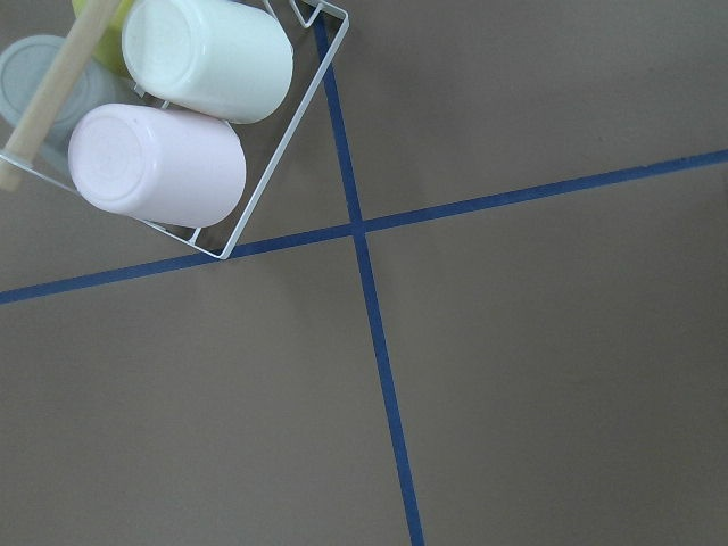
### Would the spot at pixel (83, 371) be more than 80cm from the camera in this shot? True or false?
false

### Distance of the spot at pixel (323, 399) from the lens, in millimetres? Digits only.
423

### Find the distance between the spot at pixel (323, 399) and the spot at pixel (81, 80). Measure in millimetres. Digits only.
275

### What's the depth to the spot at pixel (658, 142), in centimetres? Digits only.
42.5

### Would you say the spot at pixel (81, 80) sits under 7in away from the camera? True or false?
false

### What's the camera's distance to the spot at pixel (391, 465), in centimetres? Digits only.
41.6

